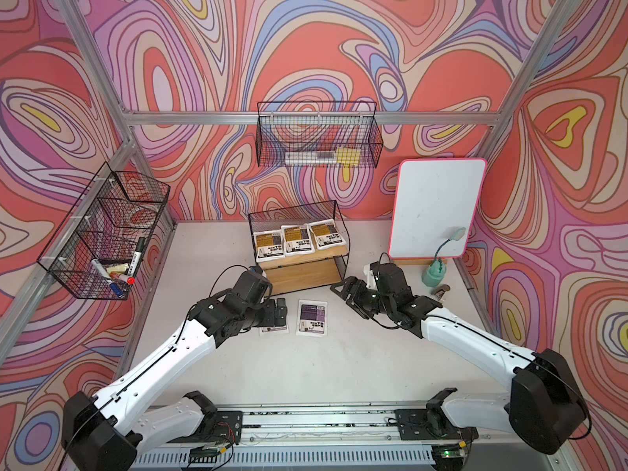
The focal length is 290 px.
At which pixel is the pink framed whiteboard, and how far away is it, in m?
(428, 206), 0.963 m
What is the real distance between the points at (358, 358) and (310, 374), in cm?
15.5
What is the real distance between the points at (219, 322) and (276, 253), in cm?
41.0
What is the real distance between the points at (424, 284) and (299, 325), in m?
0.48
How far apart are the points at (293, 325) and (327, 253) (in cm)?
25.8
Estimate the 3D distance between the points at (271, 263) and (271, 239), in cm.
8.2
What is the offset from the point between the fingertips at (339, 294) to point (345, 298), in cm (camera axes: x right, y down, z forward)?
0.2, -0.6, -9.0
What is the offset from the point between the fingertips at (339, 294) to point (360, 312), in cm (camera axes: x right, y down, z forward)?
4.6, 3.5, -7.6
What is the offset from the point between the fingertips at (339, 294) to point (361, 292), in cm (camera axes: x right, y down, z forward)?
4.4, -2.2, -9.0
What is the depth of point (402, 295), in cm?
64.9
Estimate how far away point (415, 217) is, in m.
0.98
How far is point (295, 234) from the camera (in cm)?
92.8
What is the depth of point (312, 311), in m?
0.95
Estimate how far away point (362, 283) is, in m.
0.75
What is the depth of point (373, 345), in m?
0.89
